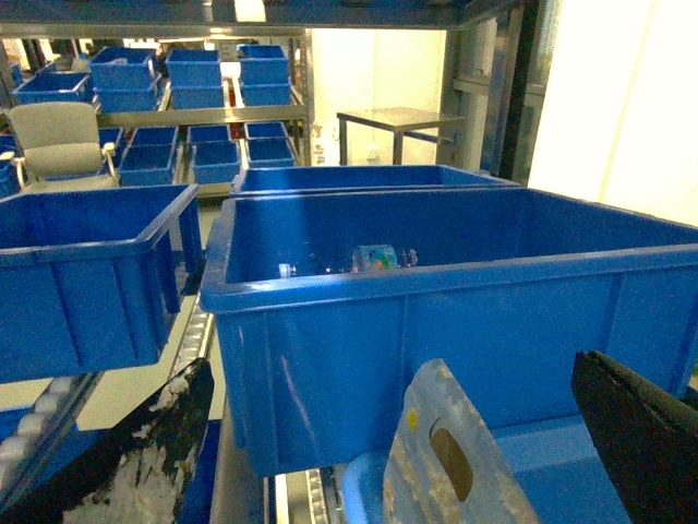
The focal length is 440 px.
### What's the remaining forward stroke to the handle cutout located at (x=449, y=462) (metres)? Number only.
0.064

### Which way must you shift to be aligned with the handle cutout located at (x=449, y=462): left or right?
right

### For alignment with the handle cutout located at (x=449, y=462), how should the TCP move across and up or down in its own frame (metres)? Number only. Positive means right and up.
[0.036, -0.124]

